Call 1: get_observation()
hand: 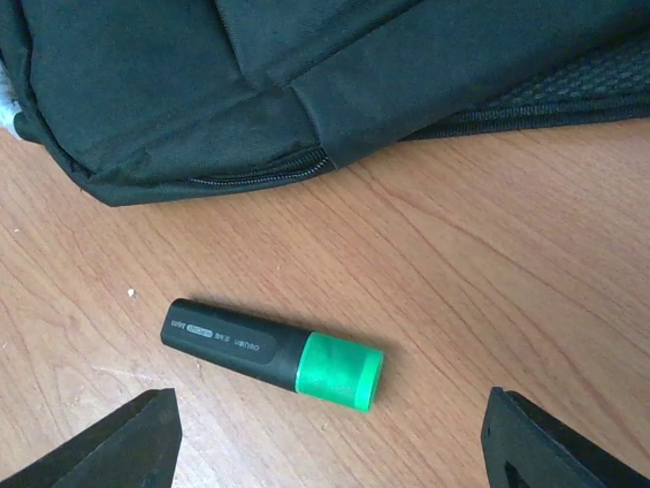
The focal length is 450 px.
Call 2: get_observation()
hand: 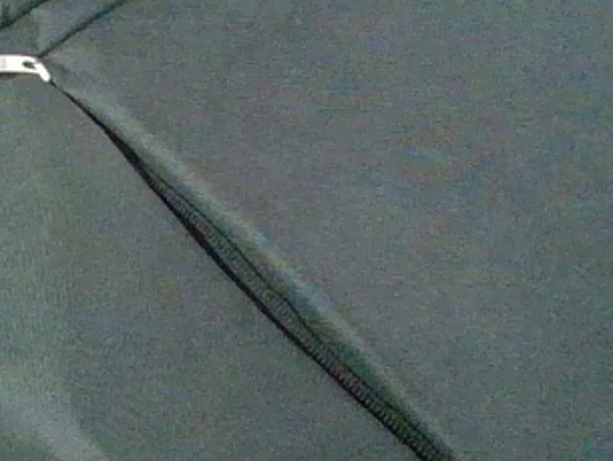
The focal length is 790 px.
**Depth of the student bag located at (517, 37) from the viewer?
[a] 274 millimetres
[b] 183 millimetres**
[a] 274 millimetres

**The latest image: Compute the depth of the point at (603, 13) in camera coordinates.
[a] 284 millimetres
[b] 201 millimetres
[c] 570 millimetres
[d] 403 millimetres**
[a] 284 millimetres

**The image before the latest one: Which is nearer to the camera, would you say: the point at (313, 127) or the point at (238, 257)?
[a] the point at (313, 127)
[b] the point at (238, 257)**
[a] the point at (313, 127)

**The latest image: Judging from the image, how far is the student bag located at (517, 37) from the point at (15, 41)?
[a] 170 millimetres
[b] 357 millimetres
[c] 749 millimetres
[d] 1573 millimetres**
[a] 170 millimetres

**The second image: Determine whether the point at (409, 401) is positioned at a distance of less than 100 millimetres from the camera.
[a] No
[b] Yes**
[a] No

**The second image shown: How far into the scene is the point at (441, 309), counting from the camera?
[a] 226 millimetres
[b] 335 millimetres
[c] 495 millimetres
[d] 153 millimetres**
[a] 226 millimetres

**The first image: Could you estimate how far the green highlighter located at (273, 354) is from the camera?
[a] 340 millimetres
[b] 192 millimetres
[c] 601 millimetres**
[b] 192 millimetres

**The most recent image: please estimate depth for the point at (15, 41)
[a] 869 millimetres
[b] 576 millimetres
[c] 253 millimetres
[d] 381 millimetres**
[c] 253 millimetres

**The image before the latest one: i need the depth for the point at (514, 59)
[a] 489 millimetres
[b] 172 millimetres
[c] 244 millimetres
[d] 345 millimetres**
[b] 172 millimetres

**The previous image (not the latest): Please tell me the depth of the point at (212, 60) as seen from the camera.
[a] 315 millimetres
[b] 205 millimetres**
[b] 205 millimetres

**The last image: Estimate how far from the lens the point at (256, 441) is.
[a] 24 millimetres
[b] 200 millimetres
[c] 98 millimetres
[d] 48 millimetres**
[b] 200 millimetres

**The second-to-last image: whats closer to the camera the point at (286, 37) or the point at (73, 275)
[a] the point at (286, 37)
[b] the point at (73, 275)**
[a] the point at (286, 37)

